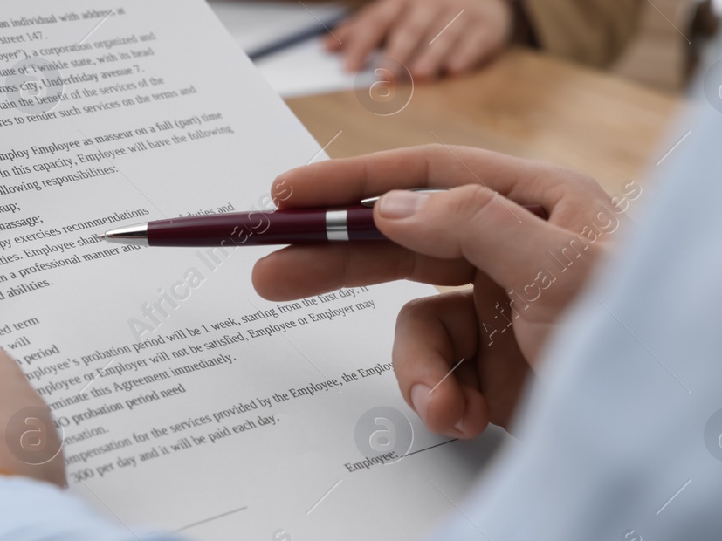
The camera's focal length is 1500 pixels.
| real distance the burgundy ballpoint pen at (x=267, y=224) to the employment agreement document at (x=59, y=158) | 0.07 meters. |
